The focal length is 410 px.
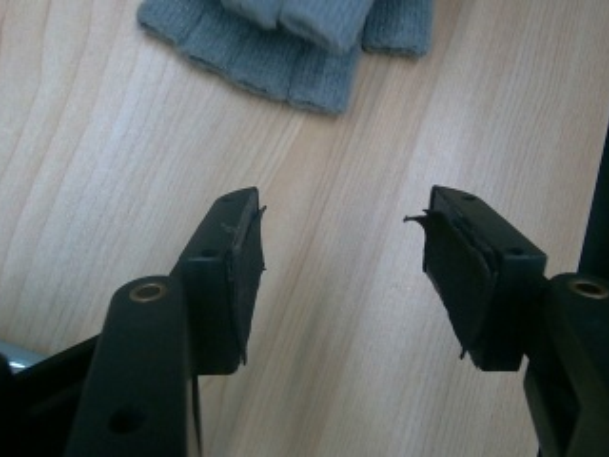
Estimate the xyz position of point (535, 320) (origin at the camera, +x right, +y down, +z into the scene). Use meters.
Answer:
(0.044, 0.017, 0.076)

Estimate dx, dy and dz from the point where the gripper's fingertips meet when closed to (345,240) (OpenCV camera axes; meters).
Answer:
(0.008, 0.009, 0.057)

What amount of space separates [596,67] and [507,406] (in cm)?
16.0

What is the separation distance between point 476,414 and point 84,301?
0.153 m

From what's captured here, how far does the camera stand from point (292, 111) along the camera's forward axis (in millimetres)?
172

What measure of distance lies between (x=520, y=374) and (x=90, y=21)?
0.225 meters

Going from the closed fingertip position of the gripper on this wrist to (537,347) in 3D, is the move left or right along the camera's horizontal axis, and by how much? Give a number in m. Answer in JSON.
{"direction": "right", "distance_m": 0.035}

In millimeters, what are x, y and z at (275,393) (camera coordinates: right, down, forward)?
(-11, 61, 152)

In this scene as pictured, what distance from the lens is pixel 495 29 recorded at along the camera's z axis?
0.616 ft

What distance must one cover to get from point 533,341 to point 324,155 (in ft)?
0.368

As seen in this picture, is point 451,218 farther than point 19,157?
No

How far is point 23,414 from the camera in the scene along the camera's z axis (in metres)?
0.066

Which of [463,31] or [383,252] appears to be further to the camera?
[463,31]

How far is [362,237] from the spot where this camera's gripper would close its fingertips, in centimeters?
6.0

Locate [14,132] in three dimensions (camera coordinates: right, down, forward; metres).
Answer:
(-0.112, -0.037, 0.161)

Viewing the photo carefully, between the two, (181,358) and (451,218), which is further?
(451,218)

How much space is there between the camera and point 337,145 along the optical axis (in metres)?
0.171

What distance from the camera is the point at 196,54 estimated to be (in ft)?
0.544

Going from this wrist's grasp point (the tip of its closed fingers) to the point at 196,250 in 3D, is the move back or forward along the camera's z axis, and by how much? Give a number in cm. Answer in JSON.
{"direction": "back", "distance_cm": 2.5}

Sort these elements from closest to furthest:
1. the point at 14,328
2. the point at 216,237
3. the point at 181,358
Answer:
1. the point at 181,358
2. the point at 216,237
3. the point at 14,328

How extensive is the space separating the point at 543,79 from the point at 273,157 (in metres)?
0.130

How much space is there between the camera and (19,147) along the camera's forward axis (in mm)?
161

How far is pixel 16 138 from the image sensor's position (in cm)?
16.1

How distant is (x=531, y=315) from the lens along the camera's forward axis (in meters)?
0.077

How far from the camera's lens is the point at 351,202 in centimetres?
16.7

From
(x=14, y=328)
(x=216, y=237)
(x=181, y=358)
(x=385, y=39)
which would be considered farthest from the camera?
(x=385, y=39)

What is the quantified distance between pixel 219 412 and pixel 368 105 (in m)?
0.134
